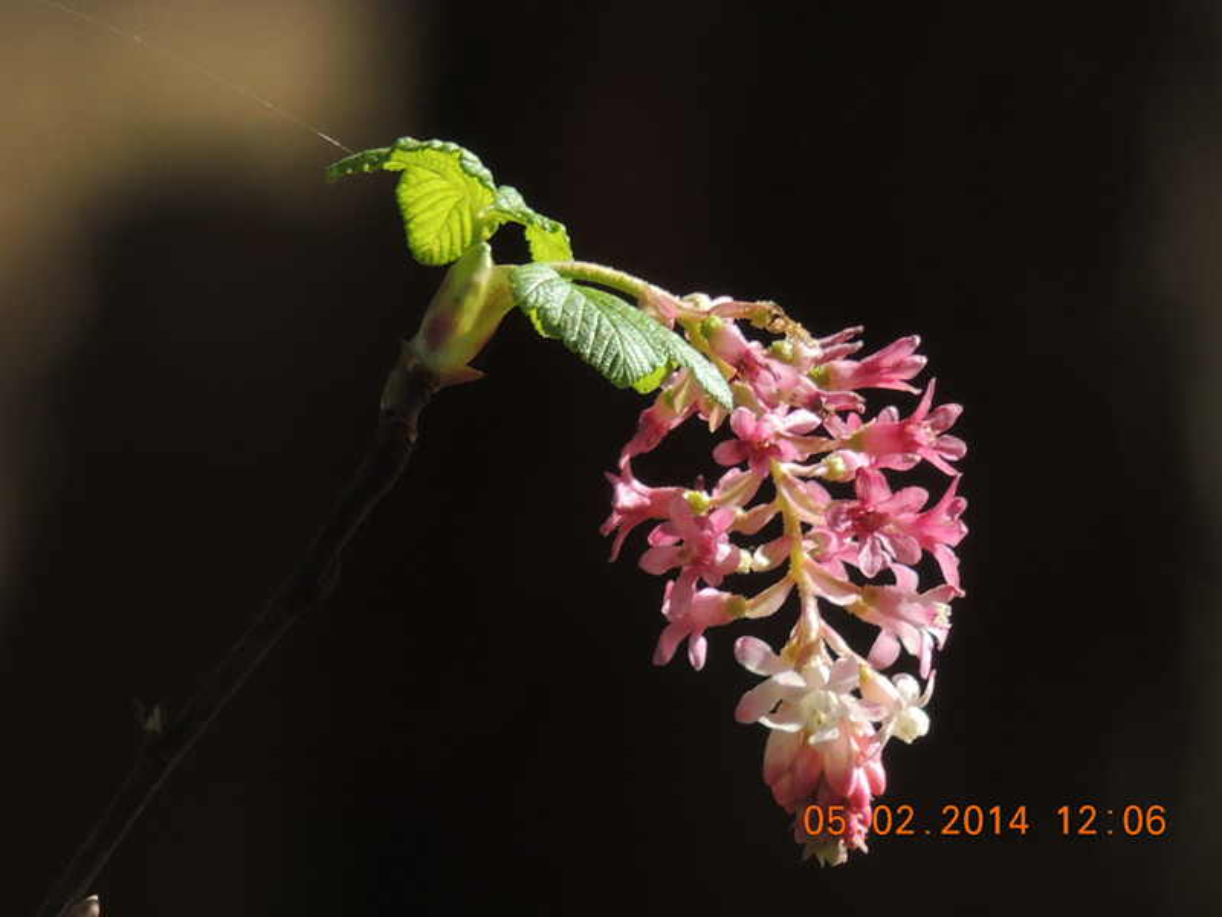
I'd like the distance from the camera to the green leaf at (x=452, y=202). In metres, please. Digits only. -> 0.218
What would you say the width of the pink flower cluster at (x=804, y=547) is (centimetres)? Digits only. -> 3.7
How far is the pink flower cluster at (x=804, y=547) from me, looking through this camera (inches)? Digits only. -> 8.0
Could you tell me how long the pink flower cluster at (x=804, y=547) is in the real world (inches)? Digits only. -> 2.3
